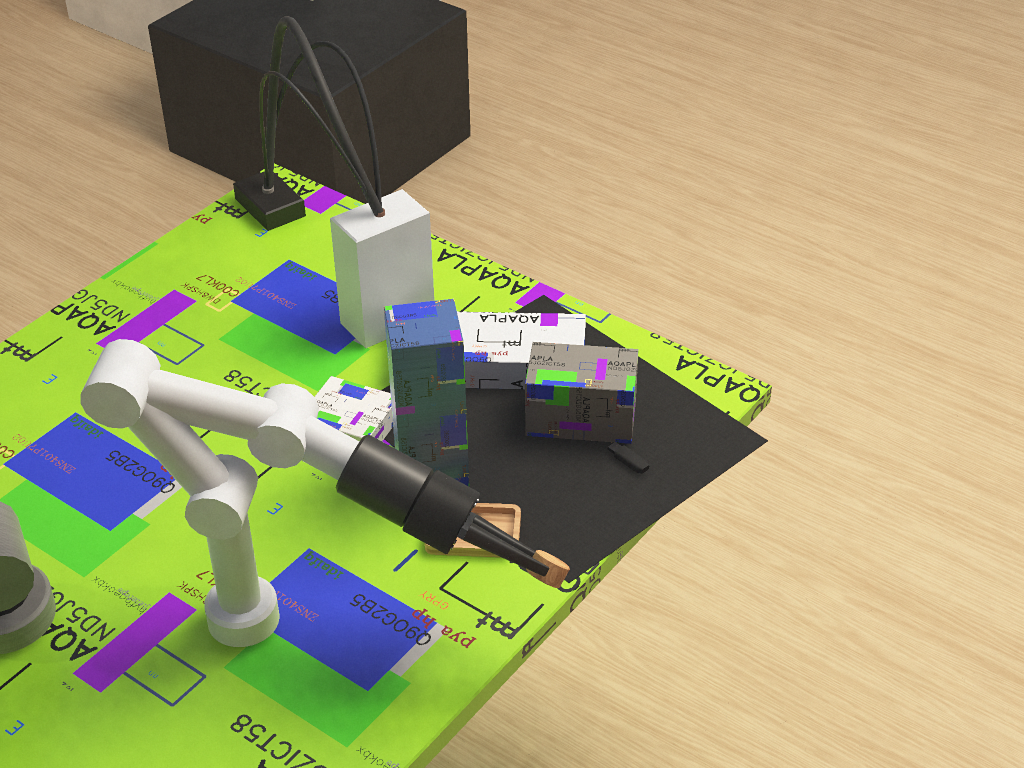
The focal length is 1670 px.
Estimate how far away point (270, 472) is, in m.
1.813
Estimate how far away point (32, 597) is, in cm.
163.5
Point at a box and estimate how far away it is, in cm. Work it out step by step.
Position in the image: (428, 385)
Edges: (391, 398), (465, 392)
Span in pixels = √((465 - 391)² + (398 - 392)²) = 74 px
Actual span ≈ 7.5 cm
Depth = focal length · actual span / span in pixels = 1670 · 7.5 / 74 = 169.3 cm
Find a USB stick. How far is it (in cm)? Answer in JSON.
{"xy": [629, 458], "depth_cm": 180.7}
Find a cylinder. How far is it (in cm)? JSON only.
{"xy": [554, 569], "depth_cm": 152.3}
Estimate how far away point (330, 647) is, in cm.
162.8
